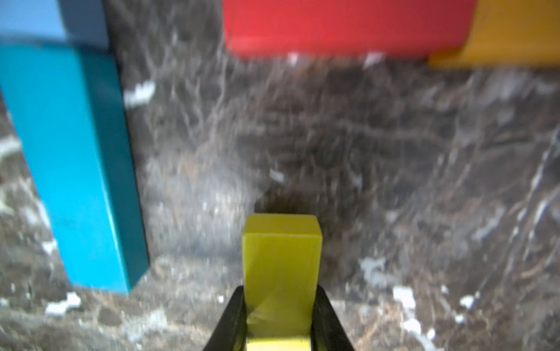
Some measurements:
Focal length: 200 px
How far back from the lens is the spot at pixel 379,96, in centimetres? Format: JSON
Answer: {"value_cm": 6.7}
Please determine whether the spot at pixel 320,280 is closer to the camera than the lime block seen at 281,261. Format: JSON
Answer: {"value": false}
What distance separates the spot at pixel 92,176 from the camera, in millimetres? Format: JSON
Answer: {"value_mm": 71}
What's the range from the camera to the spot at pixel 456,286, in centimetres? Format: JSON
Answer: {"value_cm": 8.9}
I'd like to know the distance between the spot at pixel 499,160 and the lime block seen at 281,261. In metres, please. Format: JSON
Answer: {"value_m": 0.085}
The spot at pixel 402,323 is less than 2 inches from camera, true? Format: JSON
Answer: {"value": false}
